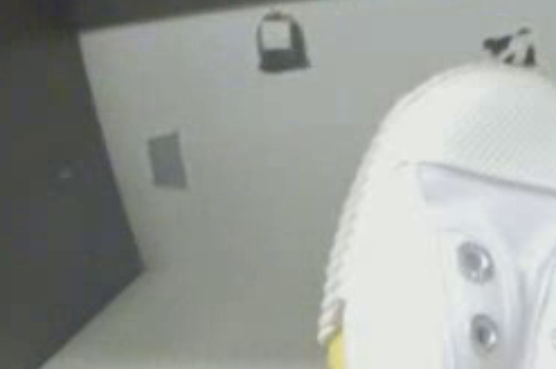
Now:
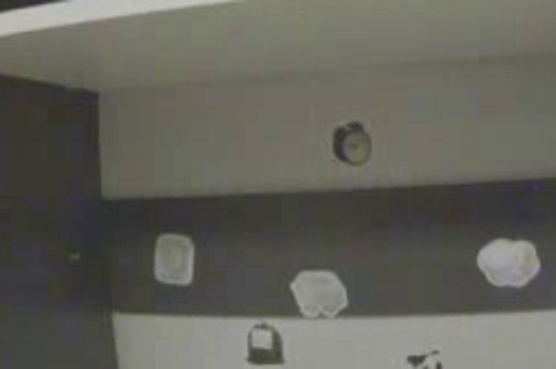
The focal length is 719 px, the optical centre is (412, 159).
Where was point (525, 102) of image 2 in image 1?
out of view
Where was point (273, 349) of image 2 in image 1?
[293, 48]
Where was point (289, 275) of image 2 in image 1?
out of view
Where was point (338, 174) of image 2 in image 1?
out of view
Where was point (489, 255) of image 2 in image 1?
out of view
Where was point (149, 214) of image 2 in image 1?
out of view
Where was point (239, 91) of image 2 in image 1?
out of view
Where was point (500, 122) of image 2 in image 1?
out of view
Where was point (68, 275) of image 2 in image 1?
out of view
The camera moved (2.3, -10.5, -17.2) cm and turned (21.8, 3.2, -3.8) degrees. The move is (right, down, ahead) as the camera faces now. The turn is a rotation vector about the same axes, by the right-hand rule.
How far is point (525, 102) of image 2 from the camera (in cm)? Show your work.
Same point in image 1: out of view, so can't triangulate
Depth: about 57.9 cm
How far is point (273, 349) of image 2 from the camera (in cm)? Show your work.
Same point in image 1: (293, 48)
Lens distortion: too large to triangulate
Depth: about 59.7 cm
